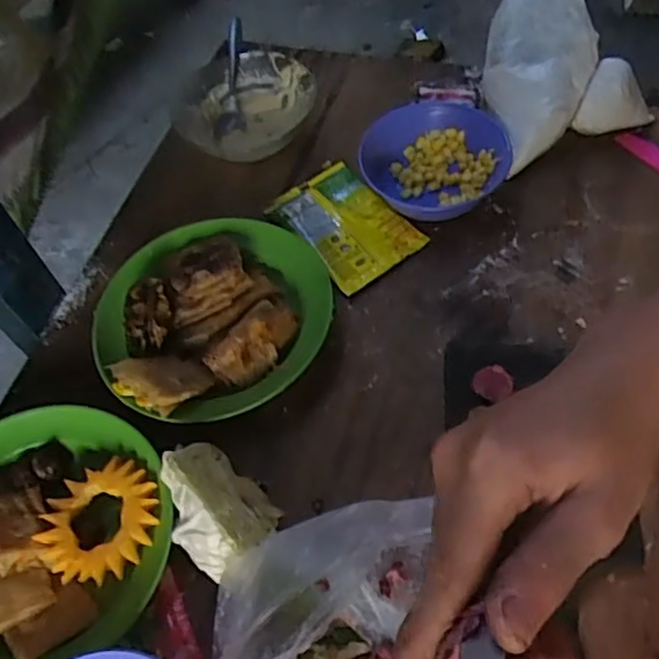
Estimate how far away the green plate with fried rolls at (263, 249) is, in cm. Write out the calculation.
Endpoints: (92, 320), (331, 320)
Actual span ≈ 21.5 cm
Span in pixels = 331 - 92 = 239 px
Focal length ≈ 650 px
Depth = focal length · actual span / span in pixels = 650 · 21.5 / 239 = 58.5 cm
